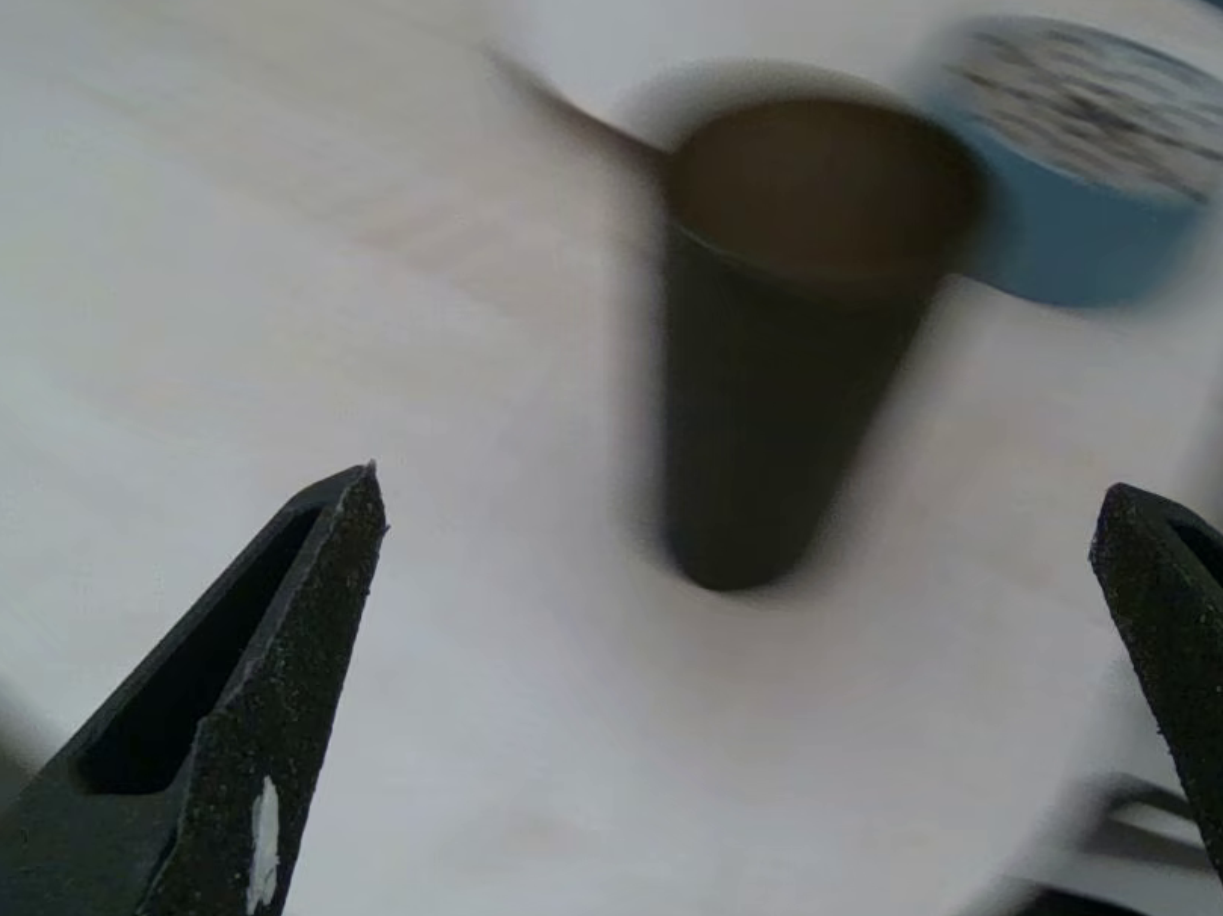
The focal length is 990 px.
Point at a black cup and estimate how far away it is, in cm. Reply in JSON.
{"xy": [826, 192], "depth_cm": 23.7}
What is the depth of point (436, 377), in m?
0.340
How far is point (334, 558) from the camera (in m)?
0.119
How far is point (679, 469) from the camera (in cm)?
24.9
